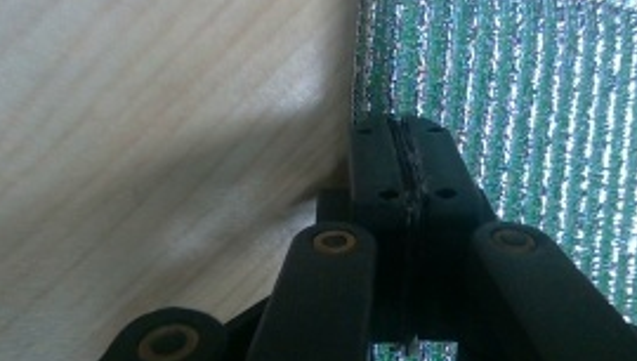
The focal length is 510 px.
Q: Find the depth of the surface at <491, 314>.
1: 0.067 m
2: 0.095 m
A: 1
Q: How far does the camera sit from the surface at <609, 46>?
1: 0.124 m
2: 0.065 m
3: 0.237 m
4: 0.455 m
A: 1
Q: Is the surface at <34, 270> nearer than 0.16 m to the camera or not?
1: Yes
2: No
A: 1
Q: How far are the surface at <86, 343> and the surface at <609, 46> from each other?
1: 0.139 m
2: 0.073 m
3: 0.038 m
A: 1
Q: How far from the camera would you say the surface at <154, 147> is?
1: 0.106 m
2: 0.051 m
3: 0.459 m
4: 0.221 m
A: 1
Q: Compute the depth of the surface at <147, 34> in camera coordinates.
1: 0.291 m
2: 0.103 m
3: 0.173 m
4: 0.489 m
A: 2
